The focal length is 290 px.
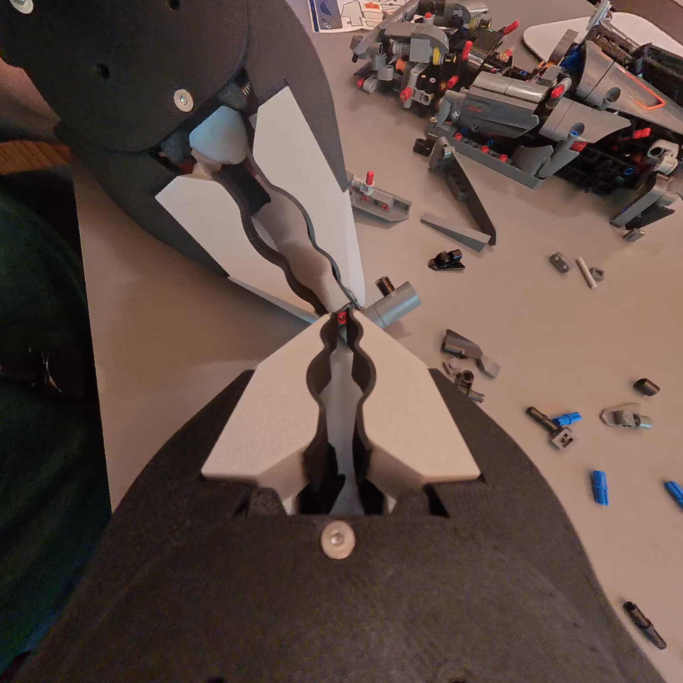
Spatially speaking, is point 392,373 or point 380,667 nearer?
point 380,667

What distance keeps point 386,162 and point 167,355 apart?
0.214 m

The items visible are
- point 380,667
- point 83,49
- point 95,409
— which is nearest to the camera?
point 380,667

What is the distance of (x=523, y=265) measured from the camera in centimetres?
19.9

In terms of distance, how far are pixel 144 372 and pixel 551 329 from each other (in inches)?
9.70

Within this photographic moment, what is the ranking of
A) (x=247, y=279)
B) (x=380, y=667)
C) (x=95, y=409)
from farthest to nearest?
(x=95, y=409) > (x=247, y=279) > (x=380, y=667)

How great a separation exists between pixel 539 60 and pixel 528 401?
363mm

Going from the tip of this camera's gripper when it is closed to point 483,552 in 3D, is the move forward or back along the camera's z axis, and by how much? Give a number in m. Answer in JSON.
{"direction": "back", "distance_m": 0.105}

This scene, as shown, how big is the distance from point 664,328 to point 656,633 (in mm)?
165

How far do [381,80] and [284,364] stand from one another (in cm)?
29.7

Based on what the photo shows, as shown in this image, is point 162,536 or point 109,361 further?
point 109,361

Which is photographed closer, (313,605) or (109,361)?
(313,605)

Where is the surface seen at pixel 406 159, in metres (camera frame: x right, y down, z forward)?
(0.052, -0.147, 0.233)

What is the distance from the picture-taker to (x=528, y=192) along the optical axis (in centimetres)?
22.6

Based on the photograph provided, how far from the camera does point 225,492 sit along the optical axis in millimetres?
60

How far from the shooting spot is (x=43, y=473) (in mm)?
136

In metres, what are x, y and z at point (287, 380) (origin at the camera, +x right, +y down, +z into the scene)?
(-0.017, 0.012, 0.089)

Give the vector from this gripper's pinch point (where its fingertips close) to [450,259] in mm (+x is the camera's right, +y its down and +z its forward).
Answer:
(73, -40, 40)

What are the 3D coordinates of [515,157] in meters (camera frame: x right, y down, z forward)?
(0.136, -0.144, 0.223)

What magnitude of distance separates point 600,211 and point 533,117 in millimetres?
92

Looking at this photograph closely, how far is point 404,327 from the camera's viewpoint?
0.586 feet

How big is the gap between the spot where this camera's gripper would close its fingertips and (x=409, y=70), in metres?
0.231

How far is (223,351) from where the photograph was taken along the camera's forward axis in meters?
0.167

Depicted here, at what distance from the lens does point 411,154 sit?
0.235 meters

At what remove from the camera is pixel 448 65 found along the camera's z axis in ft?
0.723

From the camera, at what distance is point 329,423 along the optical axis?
155mm

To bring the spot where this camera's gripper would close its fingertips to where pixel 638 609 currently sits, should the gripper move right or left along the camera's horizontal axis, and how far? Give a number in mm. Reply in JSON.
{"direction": "right", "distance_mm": 131}
